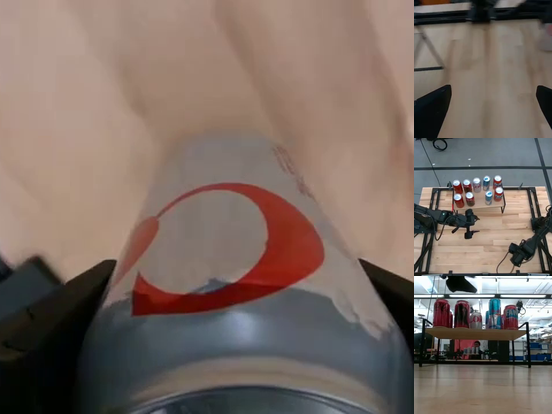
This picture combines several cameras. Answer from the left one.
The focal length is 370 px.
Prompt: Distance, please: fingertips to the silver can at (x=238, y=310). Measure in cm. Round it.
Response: Close to 5 cm.

